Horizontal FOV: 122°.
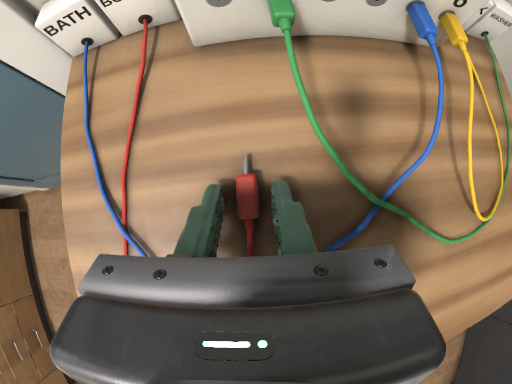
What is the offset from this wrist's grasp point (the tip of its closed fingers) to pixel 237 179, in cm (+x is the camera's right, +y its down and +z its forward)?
(-0.6, -1.1, -0.5)

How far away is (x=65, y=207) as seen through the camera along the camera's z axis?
6.83 inches

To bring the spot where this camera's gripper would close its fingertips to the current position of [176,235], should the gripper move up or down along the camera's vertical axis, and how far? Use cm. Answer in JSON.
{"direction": "down", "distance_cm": 3.0}

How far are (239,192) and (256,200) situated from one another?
1.2cm

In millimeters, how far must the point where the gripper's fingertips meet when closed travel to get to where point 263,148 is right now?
37

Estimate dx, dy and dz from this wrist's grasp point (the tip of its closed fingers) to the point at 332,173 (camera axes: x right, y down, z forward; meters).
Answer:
(0.062, -0.016, 0.008)

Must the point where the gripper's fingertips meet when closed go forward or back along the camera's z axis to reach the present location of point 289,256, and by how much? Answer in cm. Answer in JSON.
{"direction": "back", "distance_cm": 8.8}

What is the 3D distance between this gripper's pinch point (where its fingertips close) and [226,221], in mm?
25

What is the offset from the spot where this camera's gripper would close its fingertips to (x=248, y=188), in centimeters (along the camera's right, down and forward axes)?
(0.1, -0.5, -0.6)

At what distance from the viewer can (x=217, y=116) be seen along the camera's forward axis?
0.17 metres

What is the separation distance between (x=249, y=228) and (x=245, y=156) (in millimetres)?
49

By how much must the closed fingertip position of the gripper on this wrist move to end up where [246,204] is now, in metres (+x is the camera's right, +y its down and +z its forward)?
(0.000, 0.006, -0.006)

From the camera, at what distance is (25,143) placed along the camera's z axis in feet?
1.29

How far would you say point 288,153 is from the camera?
0.17 m

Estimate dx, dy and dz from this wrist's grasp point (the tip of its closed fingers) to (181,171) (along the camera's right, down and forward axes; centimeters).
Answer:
(-5.0, -1.8, 0.9)

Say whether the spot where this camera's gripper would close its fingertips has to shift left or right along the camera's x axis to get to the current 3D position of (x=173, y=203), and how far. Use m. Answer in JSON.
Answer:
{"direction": "left", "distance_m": 0.056}

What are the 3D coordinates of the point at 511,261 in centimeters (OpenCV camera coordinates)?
(31.1, 8.5, 16.4)

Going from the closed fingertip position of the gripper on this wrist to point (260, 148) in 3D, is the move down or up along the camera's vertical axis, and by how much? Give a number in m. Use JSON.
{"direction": "up", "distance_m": 0.034}

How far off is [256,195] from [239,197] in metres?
0.01

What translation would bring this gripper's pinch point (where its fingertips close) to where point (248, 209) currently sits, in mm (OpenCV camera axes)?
(1, 9, -6)
